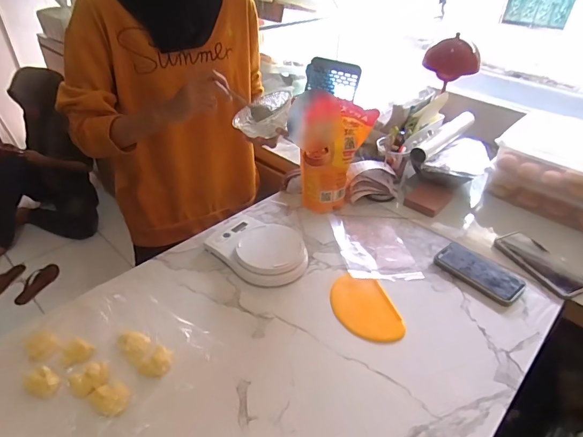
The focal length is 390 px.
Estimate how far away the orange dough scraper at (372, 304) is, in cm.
66.5
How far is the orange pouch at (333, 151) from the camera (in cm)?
84.2
